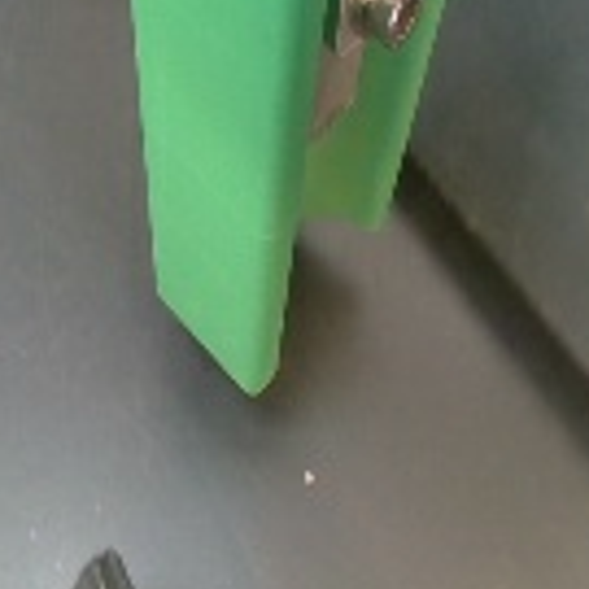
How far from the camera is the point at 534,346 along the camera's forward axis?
200 mm

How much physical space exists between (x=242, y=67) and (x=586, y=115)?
111mm

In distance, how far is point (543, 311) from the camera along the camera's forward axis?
0.622 feet

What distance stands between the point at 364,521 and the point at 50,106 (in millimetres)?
140

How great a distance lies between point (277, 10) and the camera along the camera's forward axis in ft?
0.340

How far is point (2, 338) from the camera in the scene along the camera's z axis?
185 millimetres

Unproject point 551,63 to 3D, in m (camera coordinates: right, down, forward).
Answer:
(0.070, -0.048, 0.190)

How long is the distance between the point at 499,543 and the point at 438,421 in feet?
0.086

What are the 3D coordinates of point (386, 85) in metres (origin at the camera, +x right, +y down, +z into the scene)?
(0.022, -0.039, 0.168)

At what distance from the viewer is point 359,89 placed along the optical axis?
0.170 meters

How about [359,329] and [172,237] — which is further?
[359,329]

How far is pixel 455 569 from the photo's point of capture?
0.569ft

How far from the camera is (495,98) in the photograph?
7.76 inches

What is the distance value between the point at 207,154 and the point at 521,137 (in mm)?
99

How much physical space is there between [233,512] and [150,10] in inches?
3.76

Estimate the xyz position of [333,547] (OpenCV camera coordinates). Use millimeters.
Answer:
(9, 46, 172)

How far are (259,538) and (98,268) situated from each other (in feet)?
0.245

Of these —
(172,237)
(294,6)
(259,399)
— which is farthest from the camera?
(259,399)

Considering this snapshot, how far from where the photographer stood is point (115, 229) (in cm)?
20.3

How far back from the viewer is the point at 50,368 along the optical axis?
7.22 inches

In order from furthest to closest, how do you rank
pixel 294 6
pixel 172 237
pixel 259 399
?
pixel 259 399 → pixel 172 237 → pixel 294 6

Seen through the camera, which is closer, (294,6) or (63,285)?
(294,6)
